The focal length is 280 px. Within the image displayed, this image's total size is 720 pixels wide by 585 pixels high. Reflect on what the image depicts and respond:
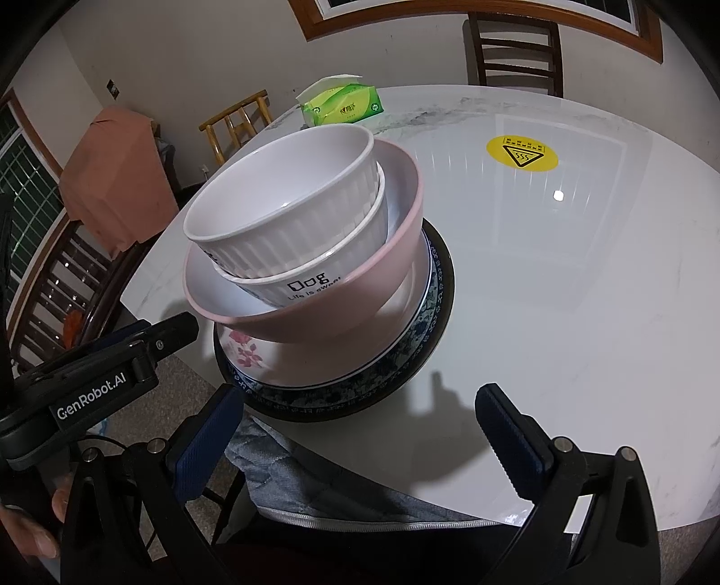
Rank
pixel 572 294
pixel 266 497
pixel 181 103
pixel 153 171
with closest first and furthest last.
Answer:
pixel 572 294, pixel 266 497, pixel 181 103, pixel 153 171

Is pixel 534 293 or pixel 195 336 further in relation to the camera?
pixel 534 293

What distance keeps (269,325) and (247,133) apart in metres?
1.530

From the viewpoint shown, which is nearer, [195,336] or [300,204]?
[300,204]

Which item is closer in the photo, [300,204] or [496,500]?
[300,204]

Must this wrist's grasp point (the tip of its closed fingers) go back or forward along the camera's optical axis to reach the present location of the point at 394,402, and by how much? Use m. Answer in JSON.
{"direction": "forward", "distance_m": 0.045}

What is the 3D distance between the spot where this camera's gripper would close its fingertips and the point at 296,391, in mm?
63

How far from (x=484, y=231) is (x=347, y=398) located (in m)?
0.181

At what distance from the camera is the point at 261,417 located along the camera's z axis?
0.194 meters

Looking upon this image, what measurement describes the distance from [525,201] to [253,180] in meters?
0.248

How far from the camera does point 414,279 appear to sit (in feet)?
0.561

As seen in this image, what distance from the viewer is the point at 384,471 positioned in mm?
152

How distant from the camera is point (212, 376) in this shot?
0.228m

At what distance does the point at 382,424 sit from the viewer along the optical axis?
16.9 cm

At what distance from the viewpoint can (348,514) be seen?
0.592 ft

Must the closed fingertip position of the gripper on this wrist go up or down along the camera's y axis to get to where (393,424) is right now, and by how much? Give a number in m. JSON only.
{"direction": "down", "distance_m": 0.040}

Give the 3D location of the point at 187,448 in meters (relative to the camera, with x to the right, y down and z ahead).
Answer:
(-0.050, 0.042, 0.062)

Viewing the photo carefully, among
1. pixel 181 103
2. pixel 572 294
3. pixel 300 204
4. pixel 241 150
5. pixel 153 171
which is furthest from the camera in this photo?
pixel 153 171

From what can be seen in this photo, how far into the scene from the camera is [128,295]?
0.384 m

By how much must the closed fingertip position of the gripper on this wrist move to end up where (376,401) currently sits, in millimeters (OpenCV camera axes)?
(9, 17, 21)

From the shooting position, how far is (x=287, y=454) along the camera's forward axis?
0.231 metres

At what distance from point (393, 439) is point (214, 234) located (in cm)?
17.0

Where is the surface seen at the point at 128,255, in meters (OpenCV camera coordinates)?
(-1.723, -0.374, 1.511)

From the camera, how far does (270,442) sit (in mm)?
251

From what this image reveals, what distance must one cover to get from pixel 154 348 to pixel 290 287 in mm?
80

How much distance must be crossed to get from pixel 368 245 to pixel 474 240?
0.132 m

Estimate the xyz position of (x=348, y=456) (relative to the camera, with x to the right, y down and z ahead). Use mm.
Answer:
(-6, 99, 163)
